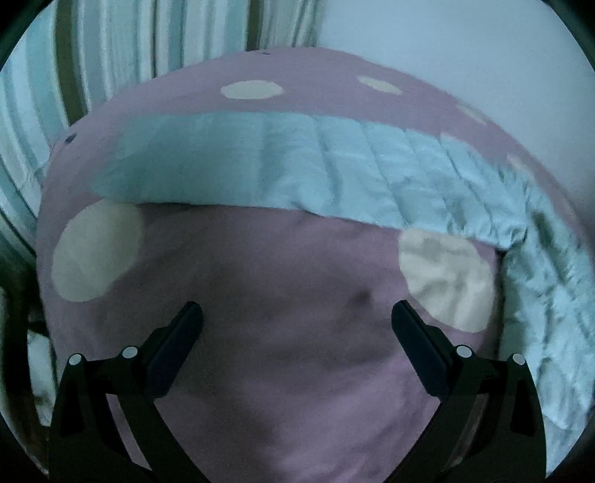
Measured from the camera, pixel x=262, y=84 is 31.1 centimetres away.
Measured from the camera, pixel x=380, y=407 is 9.0 centimetres away.
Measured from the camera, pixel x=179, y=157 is 16.0 centimetres away.
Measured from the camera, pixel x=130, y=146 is 16.0 centimetres away.
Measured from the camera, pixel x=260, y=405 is 8.8 centimetres away.
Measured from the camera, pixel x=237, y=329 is 10.8 centimetres away.
